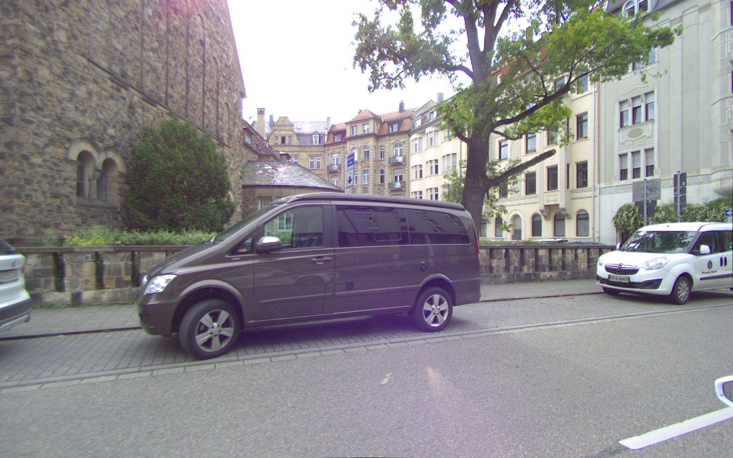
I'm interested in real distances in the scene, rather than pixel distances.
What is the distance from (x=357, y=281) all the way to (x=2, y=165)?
10.3 metres

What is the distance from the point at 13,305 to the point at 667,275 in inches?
457

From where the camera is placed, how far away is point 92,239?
331 inches

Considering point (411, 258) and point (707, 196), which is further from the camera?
point (707, 196)

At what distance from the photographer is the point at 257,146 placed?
1458 inches

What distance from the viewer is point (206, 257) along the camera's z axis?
4.41 meters

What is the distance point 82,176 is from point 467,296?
1283 cm

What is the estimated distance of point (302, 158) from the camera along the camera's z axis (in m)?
62.8

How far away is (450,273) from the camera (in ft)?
19.6

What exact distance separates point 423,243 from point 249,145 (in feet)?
108

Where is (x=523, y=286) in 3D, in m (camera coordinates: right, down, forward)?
(4.17, 1.42, 10.18)

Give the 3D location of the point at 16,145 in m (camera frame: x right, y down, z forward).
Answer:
(-8.97, -2.12, 9.55)

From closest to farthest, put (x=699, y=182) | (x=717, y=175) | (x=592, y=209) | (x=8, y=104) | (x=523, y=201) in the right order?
(x=8, y=104)
(x=717, y=175)
(x=699, y=182)
(x=592, y=209)
(x=523, y=201)

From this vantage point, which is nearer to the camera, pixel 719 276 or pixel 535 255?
pixel 719 276

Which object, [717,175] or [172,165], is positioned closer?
[172,165]

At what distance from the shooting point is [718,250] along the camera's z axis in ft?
30.1

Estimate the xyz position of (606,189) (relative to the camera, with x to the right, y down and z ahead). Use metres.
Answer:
(17.31, -2.96, 27.50)

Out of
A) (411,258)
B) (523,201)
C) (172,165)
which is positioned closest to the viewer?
(411,258)

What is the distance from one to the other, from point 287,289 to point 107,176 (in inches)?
477

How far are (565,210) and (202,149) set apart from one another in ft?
89.3

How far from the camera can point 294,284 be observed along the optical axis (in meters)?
4.80

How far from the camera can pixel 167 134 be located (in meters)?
13.9

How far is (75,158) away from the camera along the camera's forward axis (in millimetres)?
12151
